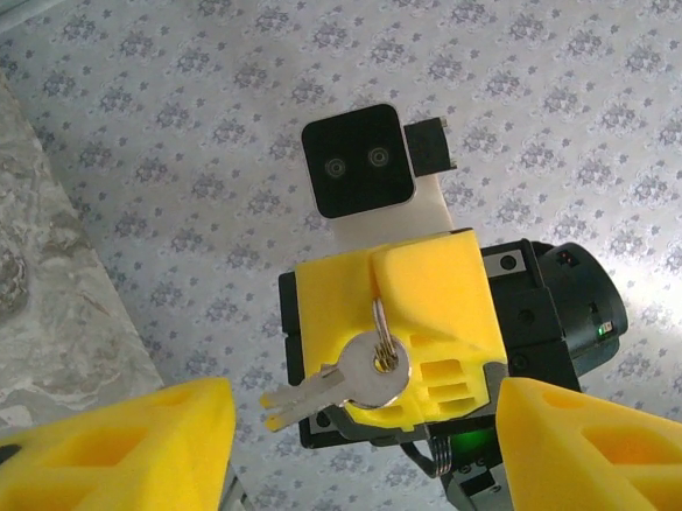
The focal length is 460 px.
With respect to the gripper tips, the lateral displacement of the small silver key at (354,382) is 0.002 m left.
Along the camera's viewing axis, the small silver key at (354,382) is 0.091 m out.
